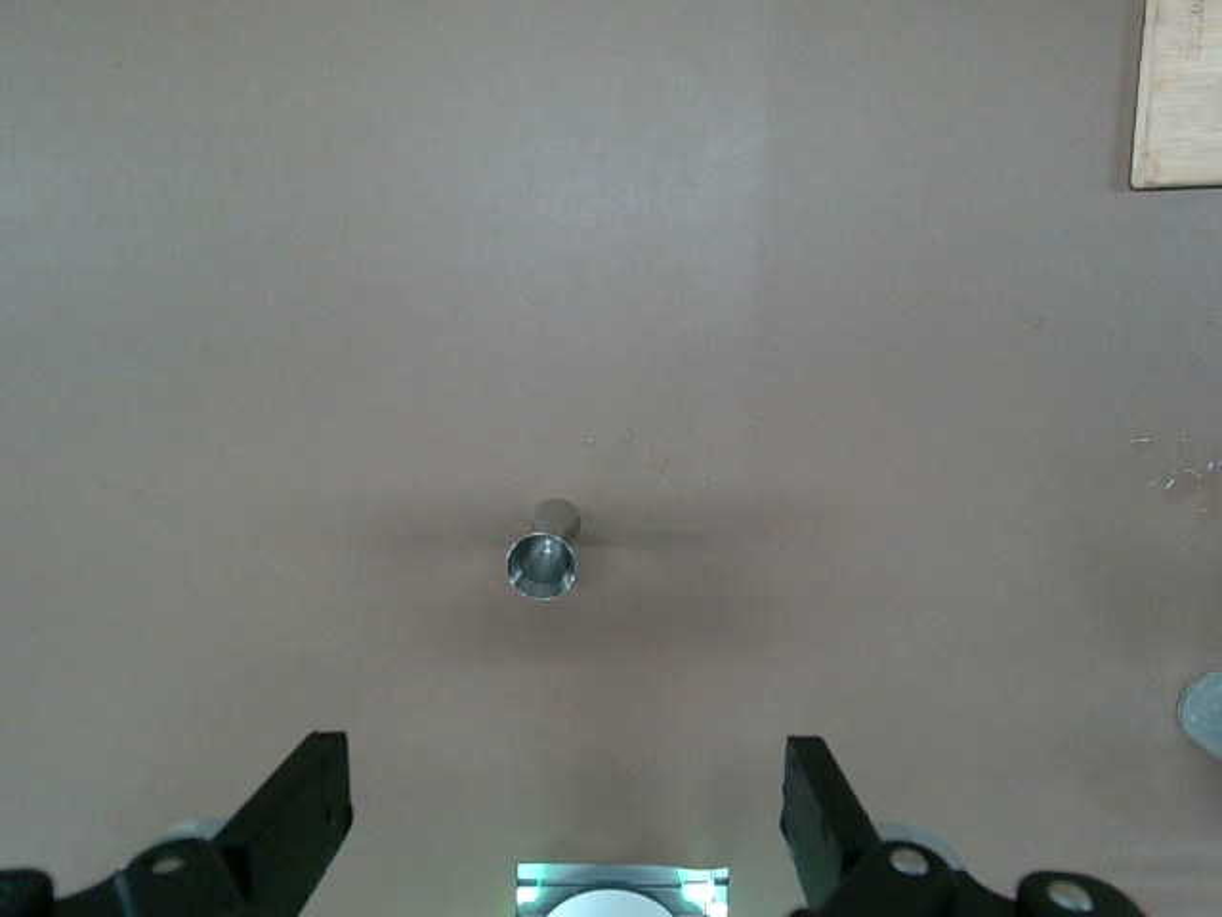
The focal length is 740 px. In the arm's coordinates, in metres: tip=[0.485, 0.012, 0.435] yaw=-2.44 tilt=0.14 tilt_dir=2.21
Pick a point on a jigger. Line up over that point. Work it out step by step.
Jigger: at (543, 558)
Going straight down, the gripper lands at: (609, 419)
Offset right in the image ≈ -0.047 m
Offset up in the image ≈ -0.083 m
Image right, in the arm's axes = (cos(yaw), sin(yaw)) = (cos(-2.44), sin(-2.44)) = (-0.764, -0.645)
Image up, in the arm's axes = (-sin(yaw), cos(yaw)) = (0.645, -0.764)
Move = offset right × image right + offset up × image up = -0.047 × (-0.764, -0.645) + (-0.083) × (0.645, -0.764) = (-0.018, 0.094) m
Goal = tip + move = (0.485, 0.012) + (-0.018, 0.094) = (0.467, 0.106) m
Length of the move = √((-0.018)² + 0.094²) = 0.096 m
Lined up before moving (within 0.02 m)? 0.096 ≥ 0.02, so no
